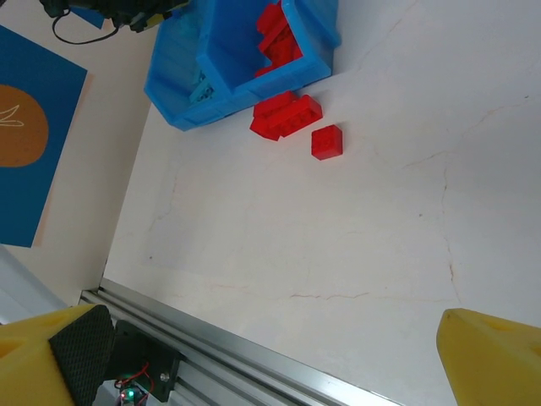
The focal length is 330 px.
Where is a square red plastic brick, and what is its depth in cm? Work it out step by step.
Position in the image: (327, 139)
Edge pixels: (327, 127), (327, 158)
Span in the image = 158 - 127 = 31 px
Physical span ≈ 3.6 cm
Distance from the camera = focal length · physical span / span in the image = 330 · 3.6 / 31 = 38.3 cm
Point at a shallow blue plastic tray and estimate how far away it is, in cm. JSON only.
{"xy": [215, 38], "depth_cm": 45.6}
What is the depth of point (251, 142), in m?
0.502
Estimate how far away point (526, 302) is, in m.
0.244
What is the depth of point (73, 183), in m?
0.743
